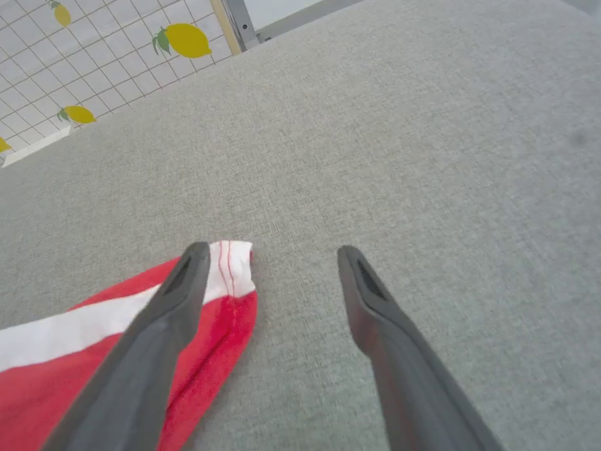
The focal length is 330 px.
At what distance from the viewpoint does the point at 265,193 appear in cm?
20.1

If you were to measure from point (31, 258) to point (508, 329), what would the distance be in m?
0.292

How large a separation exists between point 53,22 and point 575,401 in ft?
2.954

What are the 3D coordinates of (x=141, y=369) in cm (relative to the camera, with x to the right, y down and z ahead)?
(-3.1, 2.9, 6.1)

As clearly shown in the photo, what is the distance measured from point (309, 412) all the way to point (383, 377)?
7.9 cm

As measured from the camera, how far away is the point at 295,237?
0.594 ft

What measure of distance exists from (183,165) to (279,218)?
9.4 centimetres

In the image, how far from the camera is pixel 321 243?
0.176 metres

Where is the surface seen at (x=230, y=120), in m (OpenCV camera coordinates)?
(-0.054, -0.082, 0.251)

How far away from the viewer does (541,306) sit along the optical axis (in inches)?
5.79

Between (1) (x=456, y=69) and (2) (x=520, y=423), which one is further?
(1) (x=456, y=69)

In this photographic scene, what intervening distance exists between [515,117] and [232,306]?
19.3 centimetres

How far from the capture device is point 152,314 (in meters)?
0.073

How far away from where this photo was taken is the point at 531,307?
0.147 meters

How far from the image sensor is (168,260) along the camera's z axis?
187 mm

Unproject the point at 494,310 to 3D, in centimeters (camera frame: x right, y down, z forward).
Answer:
(8.2, 3.6, 14.9)

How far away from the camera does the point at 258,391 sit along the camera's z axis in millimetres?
145

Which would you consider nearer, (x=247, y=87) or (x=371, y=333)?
(x=371, y=333)

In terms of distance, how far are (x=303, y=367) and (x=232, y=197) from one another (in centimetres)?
10.9

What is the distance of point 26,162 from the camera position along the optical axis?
0.318 meters

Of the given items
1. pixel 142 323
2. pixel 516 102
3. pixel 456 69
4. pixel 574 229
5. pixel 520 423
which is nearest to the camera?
pixel 142 323

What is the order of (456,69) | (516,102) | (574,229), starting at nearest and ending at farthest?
(574,229) → (516,102) → (456,69)

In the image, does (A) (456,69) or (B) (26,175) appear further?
(B) (26,175)
